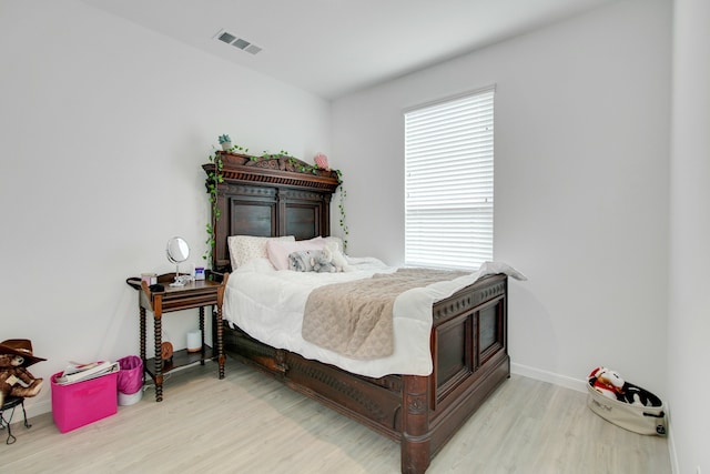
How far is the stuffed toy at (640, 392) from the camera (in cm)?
221.3
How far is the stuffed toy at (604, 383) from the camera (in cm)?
225.8
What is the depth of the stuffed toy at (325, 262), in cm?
315.4
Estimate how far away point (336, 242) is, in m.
3.991
